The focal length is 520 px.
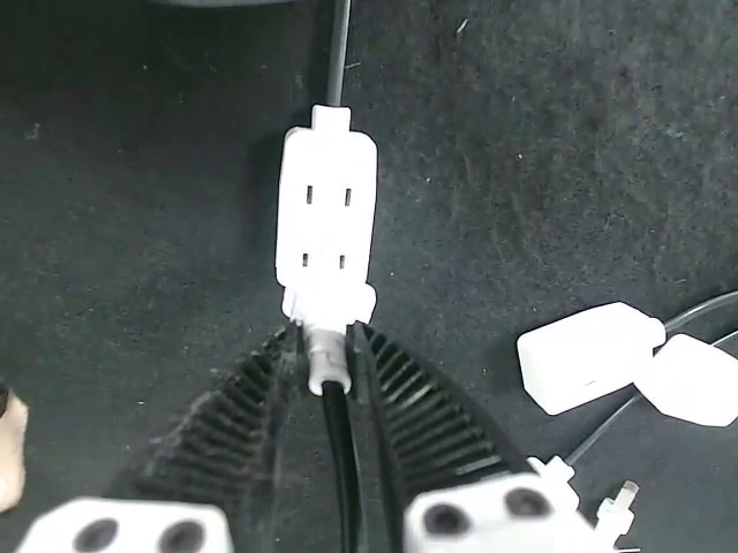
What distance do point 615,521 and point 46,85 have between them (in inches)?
11.23

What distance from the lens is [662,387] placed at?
0.684 ft

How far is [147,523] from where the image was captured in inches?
2.77

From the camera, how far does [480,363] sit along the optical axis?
8.36 inches

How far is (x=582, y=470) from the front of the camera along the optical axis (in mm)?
248

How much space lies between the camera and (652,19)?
0.549 feet

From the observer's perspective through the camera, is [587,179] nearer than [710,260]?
Yes

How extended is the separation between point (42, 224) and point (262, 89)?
0.081 metres

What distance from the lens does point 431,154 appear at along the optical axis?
0.175 m

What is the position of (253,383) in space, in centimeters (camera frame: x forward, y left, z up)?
(10.5, 2.2, -2.3)

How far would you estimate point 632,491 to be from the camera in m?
0.248

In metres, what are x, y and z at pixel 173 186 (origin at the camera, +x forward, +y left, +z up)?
(0.166, 0.060, 0.026)

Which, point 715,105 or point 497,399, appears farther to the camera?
point 497,399

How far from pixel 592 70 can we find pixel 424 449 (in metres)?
0.141

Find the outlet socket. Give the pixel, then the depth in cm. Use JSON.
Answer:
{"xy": [330, 218], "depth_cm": 15.6}

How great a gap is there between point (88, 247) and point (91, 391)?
0.055 m

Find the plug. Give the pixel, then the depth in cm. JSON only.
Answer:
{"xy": [323, 363], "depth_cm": 12.4}

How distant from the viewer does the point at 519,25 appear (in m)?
0.163

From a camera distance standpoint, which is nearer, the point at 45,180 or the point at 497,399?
the point at 45,180
